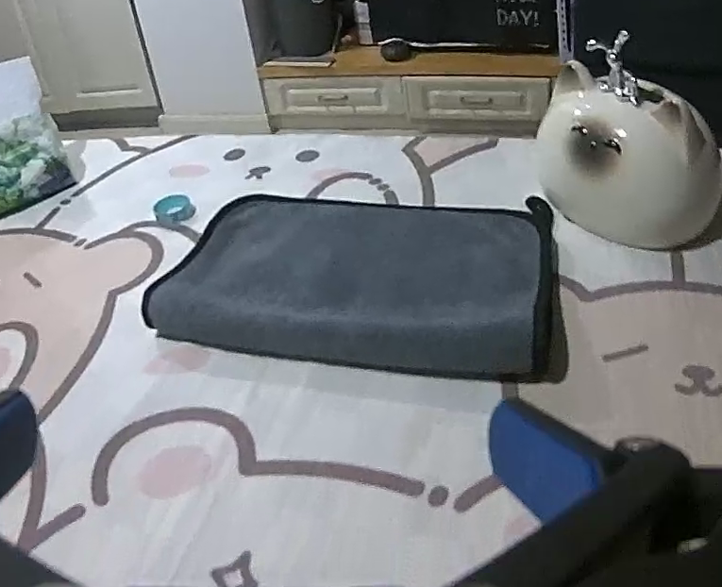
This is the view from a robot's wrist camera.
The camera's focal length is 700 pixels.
So how far away from us is pixel column 108, row 118 in this picture (inches)? 104.6 in from the camera.
So how far away from us is pixel column 649, row 292 in this picture (inches)? 20.0 in from the camera.
So how far away from us is pixel column 274, row 293 in this picture (inches)? 21.2 in from the camera.
